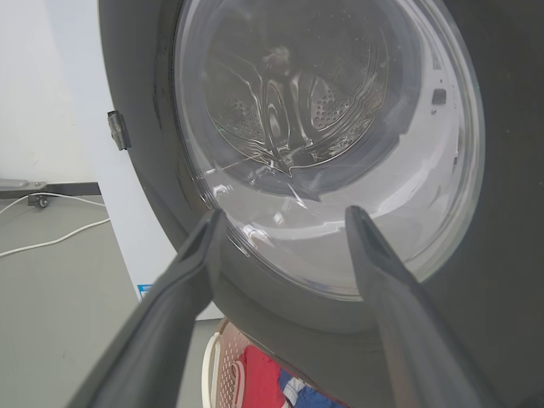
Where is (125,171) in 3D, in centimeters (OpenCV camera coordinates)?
(-21.1, -4.8, 45.1)

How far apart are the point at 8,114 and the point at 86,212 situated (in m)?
0.376

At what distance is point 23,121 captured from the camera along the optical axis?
3.233 feet

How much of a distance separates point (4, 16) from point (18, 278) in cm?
70.1

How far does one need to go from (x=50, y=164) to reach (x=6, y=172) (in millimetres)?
158

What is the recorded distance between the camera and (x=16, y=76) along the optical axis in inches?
35.57

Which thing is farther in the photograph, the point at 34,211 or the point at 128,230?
the point at 34,211

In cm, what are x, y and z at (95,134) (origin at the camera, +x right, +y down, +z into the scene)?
(-23.7, -9.3, 41.9)

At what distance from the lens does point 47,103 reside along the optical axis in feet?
3.141

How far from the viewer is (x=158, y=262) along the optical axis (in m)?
0.552

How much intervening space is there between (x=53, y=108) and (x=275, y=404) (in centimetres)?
104.4

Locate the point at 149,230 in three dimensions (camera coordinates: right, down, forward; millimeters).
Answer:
(-200, 43, 513)

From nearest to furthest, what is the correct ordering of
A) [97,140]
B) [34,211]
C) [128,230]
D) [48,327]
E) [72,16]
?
1. [72,16]
2. [97,140]
3. [128,230]
4. [48,327]
5. [34,211]

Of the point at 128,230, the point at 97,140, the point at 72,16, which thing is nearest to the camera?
the point at 72,16

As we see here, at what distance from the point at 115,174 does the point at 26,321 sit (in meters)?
0.513

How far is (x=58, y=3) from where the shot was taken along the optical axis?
0.337m

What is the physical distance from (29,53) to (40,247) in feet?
1.825

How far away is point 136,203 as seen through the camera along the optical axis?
19.01 inches

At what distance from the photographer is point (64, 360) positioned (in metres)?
0.624

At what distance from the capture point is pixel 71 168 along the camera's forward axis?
1089 mm

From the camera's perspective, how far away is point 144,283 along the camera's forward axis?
578 millimetres

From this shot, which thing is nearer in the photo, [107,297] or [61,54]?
[61,54]
